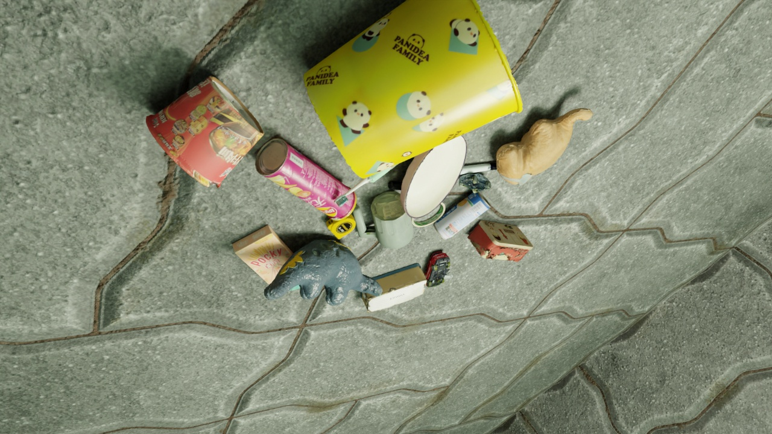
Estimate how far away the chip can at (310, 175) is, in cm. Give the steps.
Opposite edges: (260, 148), (351, 214)
Physical span parallel to the image plane ~ 20.2 cm
Span in pixels = sqrt((351 - 260)**2 + (214 - 148)**2) = 112 px
Focal length ~ 550 px
Distance from the camera = focal length * physical span / span in pixels = 550 * 20.2 / 112 = 99.2 cm
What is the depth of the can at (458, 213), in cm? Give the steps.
Opposite edges: (438, 233), (484, 199)
Physical span parallel to the image plane ~ 13.6 cm
Span in pixels = sqrt((484 - 438)**2 + (233 - 199)**2) = 57 px
Distance from the camera = focal length * physical span / span in pixels = 550 * 13.6 / 57 = 131.2 cm
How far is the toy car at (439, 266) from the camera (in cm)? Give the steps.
Opposite edges: (439, 250), (433, 287)
Physical span parallel to the image plane ~ 9.9 cm
Span in pixels = sqrt((439 - 433)**2 + (287 - 250)**2) = 37 px
Distance from the camera = focal length * physical span / span in pixels = 550 * 9.9 / 37 = 147.2 cm
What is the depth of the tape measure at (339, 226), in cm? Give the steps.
Opposite edges: (328, 229), (354, 219)
Physical span parallel to the image plane ~ 5.9 cm
Span in pixels = sqrt((354 - 328)**2 + (229 - 219)**2) = 28 px
Distance from the camera = focal length * physical span / span in pixels = 550 * 5.9 / 28 = 115.9 cm
